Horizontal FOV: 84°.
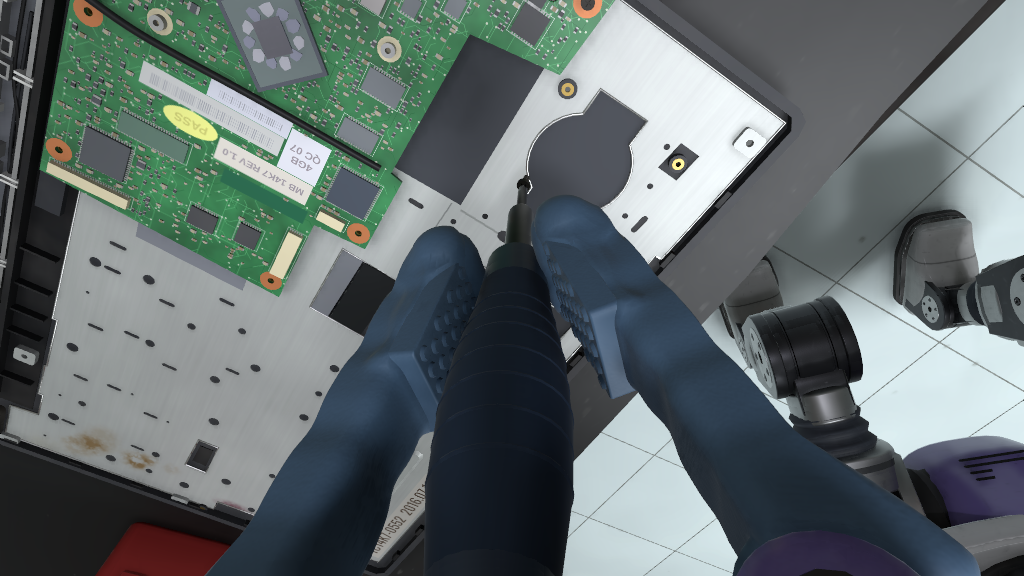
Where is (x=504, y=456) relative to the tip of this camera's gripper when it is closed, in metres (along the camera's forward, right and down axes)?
(-0.060, -0.001, 0.028)

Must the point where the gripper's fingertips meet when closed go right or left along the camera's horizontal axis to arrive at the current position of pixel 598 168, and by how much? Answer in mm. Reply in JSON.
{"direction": "right", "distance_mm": 31}

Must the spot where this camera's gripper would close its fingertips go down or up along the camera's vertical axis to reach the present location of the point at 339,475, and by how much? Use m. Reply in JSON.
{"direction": "down", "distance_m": 0.034}

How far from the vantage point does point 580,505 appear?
1.520 m

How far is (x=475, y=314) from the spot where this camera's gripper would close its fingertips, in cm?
2.9

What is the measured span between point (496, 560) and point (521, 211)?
0.340 ft

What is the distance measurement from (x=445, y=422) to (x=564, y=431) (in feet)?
0.059

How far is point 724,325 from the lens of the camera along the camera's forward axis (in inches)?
46.49

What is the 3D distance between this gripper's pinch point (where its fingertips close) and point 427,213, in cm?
9.2

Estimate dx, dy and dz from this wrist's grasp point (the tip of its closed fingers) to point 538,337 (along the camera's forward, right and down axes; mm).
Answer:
(-36, 4, 14)

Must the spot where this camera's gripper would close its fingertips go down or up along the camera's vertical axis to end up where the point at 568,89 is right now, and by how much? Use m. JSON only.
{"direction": "up", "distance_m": 0.061}

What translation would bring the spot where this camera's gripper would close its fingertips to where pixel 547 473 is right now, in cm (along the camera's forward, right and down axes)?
(-5.9, 0.4, 3.1)

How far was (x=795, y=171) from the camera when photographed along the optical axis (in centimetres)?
21.7

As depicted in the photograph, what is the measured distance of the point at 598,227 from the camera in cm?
11.6

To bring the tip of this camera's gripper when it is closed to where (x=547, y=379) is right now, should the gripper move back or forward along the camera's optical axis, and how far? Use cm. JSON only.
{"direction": "back", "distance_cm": 4.5}

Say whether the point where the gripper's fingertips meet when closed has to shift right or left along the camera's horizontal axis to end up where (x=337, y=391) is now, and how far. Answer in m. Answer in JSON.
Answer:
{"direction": "left", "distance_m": 0.031}

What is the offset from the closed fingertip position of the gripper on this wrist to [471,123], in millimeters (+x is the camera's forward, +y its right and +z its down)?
(63, -15, -52)

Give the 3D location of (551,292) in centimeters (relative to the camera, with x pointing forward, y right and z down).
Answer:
(12.9, 0.9, 0.1)

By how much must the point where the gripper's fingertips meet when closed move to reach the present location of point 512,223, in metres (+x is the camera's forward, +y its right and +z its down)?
(0.014, 0.000, -0.011)

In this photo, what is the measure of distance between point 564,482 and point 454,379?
2.5cm
